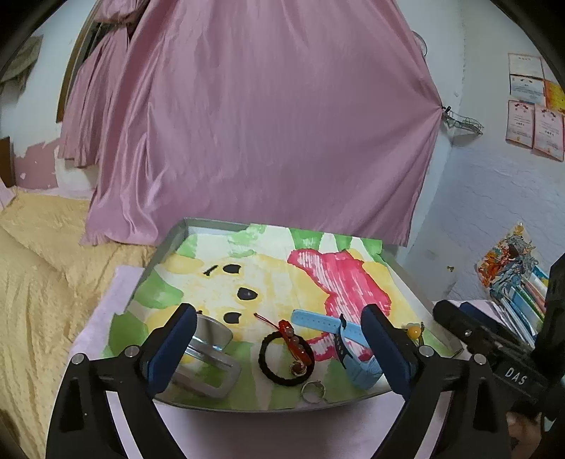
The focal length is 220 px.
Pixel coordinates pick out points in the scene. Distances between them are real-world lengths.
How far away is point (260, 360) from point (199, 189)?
759mm

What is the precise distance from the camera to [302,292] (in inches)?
10.47

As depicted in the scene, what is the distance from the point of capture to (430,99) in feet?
2.42

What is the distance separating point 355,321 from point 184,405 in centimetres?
20.3

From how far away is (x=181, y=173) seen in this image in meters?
0.74

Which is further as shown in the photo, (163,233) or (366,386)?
(163,233)

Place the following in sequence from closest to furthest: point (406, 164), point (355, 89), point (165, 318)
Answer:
point (165, 318) < point (355, 89) < point (406, 164)

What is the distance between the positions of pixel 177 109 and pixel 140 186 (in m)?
0.33

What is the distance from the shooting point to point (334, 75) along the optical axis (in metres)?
0.70

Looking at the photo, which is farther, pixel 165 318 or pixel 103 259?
pixel 103 259

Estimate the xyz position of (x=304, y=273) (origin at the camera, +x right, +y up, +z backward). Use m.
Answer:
(0.036, -0.038, -0.300)

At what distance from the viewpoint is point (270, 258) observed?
303 millimetres

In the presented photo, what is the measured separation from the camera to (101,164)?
2.036 feet

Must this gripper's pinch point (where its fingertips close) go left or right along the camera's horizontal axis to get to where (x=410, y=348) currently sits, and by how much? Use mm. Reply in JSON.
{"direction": "right", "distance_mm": 52}

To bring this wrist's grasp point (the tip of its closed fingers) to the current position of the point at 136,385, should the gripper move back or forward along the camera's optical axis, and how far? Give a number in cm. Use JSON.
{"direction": "back", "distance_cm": 8.3}

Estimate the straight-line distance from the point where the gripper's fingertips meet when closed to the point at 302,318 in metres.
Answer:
0.09

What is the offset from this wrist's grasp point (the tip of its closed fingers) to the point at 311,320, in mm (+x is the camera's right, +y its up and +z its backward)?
(33, -41, -79)

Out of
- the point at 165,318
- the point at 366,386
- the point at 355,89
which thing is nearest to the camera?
the point at 366,386

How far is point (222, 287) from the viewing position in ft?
0.78

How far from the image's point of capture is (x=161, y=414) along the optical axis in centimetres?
10.2

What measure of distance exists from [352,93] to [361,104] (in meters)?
0.07

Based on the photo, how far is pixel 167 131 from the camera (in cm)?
66.7

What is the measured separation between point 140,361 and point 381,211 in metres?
1.13

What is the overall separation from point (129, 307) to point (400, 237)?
1297mm

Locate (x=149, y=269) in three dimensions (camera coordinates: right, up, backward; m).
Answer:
(-0.130, -0.024, -0.190)

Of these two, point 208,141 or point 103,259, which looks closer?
point 103,259

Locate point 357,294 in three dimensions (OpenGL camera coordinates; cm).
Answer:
(11.0, -6.8, -28.7)
